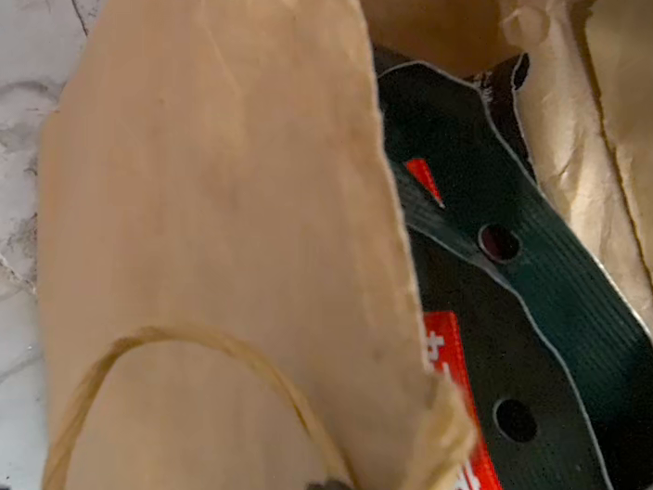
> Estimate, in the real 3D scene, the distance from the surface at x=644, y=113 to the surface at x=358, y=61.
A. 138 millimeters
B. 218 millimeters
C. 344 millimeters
A. 138 millimeters
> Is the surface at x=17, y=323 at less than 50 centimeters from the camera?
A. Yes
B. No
A. Yes
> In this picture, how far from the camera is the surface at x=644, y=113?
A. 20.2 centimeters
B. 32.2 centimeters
A. 20.2 centimeters
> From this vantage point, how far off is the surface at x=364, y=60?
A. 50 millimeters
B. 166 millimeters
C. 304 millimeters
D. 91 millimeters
D. 91 millimeters
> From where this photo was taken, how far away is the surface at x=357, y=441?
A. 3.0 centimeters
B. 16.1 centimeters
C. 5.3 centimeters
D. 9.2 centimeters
D. 9.2 centimeters
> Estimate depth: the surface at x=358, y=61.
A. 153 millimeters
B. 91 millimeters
B. 91 millimeters
